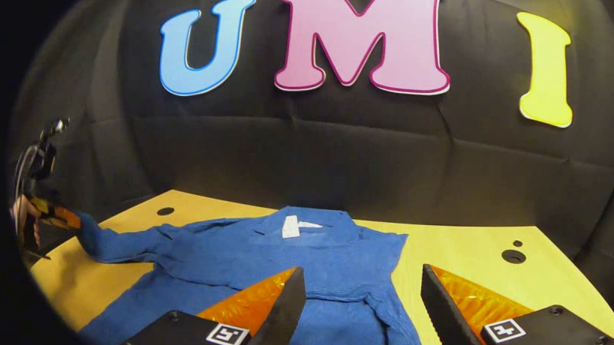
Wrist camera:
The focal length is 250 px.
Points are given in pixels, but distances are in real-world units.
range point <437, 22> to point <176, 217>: 0.77 m
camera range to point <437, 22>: 0.32 m
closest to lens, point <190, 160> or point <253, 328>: point <253, 328>
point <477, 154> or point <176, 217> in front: point <477, 154>
